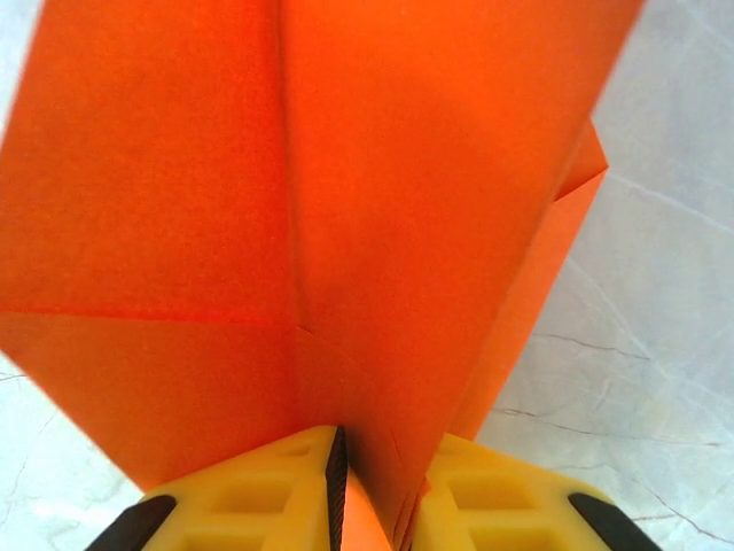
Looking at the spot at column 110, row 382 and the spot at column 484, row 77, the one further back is the spot at column 110, row 382.
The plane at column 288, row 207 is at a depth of eighty-two millimetres.
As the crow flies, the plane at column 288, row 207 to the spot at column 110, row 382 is fifty-five millimetres.
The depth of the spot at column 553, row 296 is eighty-three millimetres.
